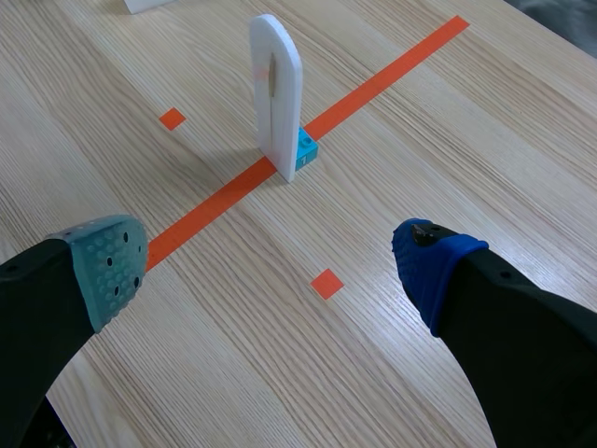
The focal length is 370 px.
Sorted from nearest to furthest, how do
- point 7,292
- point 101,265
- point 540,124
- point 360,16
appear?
point 7,292, point 101,265, point 540,124, point 360,16

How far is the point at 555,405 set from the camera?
0.209 ft

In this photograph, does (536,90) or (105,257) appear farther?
(536,90)

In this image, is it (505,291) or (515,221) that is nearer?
(505,291)

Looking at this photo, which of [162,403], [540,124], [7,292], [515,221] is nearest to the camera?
[7,292]

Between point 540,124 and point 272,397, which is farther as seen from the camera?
point 540,124

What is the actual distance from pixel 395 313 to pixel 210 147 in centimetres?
22.2

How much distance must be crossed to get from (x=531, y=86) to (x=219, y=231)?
35.6cm

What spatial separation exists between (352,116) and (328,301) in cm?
18.4

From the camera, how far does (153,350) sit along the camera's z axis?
0.902 feet

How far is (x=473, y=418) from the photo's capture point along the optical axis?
0.26 metres

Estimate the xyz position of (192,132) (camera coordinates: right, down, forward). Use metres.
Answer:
(-0.107, -0.087, 0.350)

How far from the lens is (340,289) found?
0.30 meters

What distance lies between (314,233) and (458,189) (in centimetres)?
14.0

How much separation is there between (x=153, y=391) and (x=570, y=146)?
43.3 cm

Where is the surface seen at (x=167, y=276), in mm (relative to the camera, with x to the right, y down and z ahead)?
(-111, 44, 297)

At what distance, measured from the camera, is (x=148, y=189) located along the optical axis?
0.33 m

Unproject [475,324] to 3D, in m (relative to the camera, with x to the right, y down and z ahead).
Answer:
(0.041, 0.024, 0.087)

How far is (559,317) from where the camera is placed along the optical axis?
0.06 metres

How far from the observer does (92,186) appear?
0.33m

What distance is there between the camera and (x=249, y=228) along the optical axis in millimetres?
315

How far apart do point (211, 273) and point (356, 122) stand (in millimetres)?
199

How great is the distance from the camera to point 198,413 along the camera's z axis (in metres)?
0.26
